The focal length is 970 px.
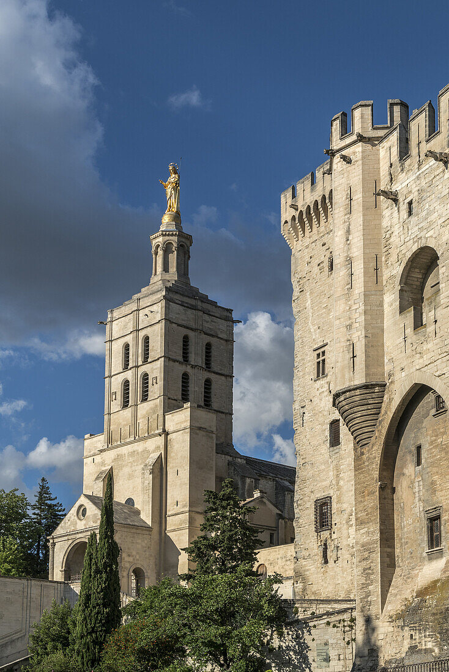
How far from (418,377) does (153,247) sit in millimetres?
48713

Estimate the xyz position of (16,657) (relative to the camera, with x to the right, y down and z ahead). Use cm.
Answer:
(-1031, 1592, 4806)

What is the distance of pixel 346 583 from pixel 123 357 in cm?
3929

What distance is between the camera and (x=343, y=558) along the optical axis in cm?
3397

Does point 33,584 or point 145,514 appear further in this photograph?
point 145,514

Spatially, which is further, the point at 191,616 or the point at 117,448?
the point at 117,448

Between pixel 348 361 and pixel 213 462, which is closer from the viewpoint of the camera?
pixel 348 361

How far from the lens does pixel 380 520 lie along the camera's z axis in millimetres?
28047

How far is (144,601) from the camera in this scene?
118 feet

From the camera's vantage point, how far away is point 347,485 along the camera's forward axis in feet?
114

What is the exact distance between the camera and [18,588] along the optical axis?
5012 centimetres

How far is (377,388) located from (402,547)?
4.67 metres

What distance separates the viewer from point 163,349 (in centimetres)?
6719

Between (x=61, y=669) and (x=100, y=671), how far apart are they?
414cm

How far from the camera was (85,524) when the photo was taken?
191 feet

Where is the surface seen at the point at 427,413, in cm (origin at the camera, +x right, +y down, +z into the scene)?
(570, 218, 2719)

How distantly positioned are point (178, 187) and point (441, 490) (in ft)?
172

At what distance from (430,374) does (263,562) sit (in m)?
24.1

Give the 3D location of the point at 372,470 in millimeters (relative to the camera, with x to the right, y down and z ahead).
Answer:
(4379, 3964, 28656)

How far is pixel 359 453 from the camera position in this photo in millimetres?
29516

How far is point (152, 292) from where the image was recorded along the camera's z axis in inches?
2756

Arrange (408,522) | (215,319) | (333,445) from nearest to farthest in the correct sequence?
(408,522), (333,445), (215,319)

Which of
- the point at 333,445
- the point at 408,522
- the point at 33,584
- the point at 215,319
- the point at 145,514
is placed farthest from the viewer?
the point at 215,319
